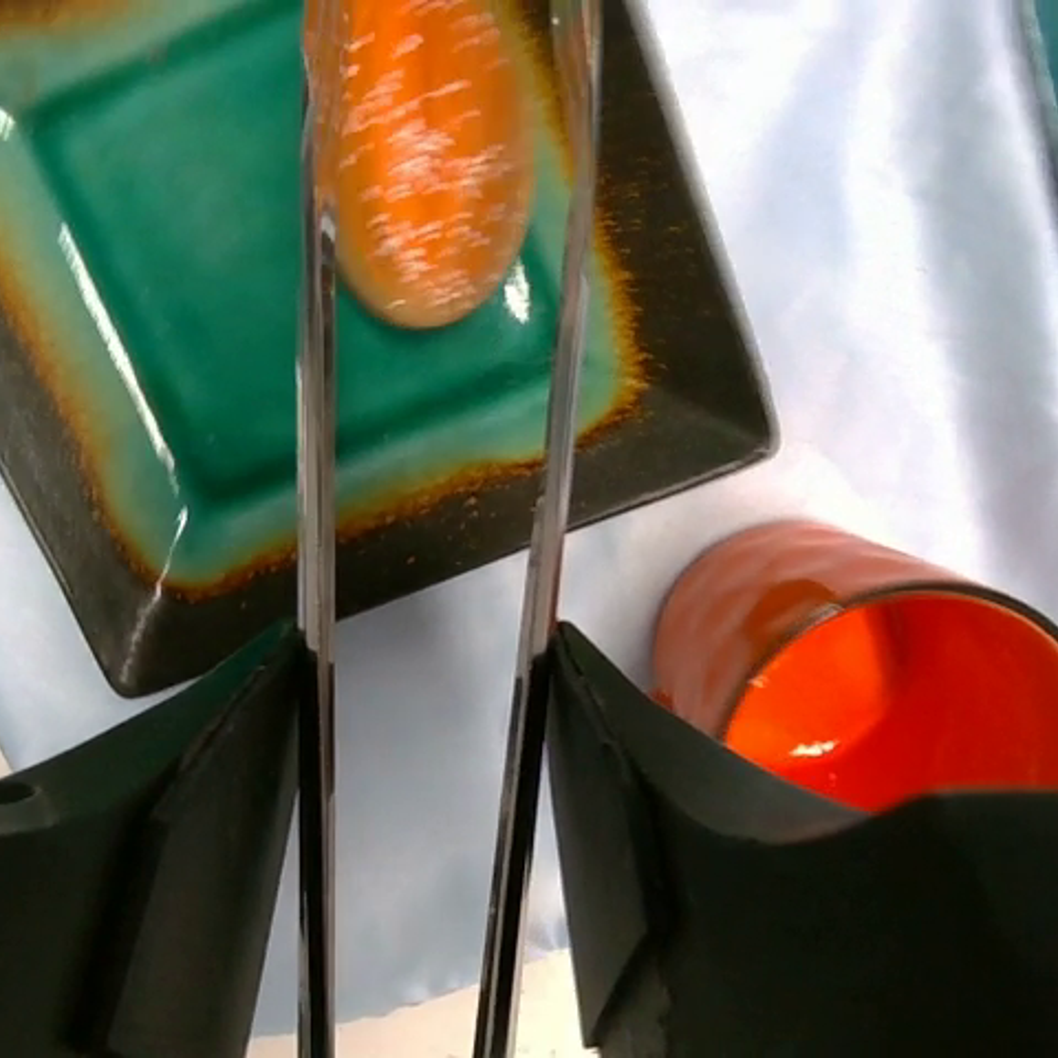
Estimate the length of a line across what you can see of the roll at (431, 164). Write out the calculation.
Real span ≈ 5.0 cm
Opposite edges: (320, 164), (532, 164)
Apparent span = 532 - 320 = 212 px
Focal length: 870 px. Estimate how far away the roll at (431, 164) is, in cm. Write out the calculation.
Depth = focal length * real span / apparent span = 870 * 5.0 / 212 = 20.5 cm
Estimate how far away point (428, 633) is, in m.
0.271
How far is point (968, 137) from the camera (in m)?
0.234
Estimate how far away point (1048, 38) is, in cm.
23.4
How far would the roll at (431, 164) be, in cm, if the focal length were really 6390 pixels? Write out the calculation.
Depth = focal length * real span / apparent span = 6390 * 5.0 / 212 = 150.7 cm
